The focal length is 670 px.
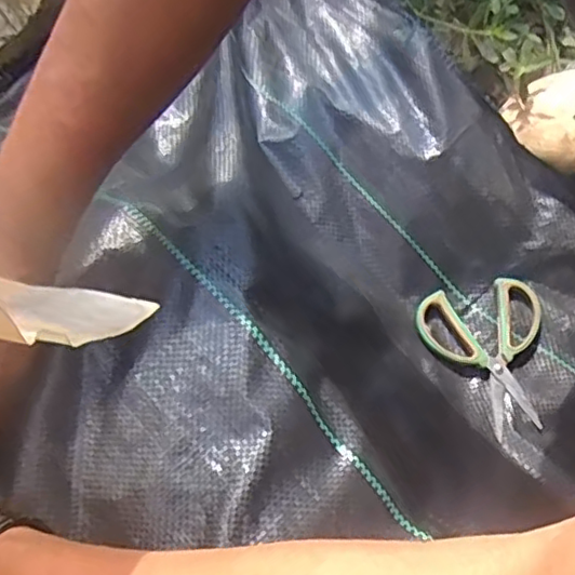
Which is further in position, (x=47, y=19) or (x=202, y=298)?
(x=47, y=19)

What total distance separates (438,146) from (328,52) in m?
0.134

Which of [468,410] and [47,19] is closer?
[468,410]

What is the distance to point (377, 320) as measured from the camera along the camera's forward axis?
48.2 centimetres

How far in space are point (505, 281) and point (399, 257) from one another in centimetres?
8.6

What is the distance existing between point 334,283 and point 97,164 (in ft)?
0.591

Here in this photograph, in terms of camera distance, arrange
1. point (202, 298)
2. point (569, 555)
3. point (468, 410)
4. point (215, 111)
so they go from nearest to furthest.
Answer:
point (569, 555) → point (202, 298) → point (468, 410) → point (215, 111)

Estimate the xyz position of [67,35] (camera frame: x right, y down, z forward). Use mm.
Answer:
(-111, -129, 364)

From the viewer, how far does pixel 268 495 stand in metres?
0.376

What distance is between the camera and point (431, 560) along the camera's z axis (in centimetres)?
21.1

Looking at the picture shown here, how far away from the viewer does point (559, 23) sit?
0.598 metres

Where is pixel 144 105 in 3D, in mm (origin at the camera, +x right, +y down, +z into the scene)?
(-80, -103, 394)

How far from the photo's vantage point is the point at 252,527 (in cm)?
36.5

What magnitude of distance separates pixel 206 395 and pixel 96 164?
145 mm

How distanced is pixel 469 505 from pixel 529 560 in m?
0.248

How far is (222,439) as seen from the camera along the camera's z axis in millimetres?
389

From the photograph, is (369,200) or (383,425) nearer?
(383,425)

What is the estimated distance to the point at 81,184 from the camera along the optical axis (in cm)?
39.2

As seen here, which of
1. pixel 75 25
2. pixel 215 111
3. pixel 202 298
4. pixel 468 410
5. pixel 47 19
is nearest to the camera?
pixel 75 25

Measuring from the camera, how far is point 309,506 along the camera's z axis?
1.251 feet

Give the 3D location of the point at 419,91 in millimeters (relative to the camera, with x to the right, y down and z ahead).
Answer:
(108, -160, 544)

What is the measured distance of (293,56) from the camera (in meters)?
0.575

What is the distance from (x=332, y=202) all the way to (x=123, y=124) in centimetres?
18.9
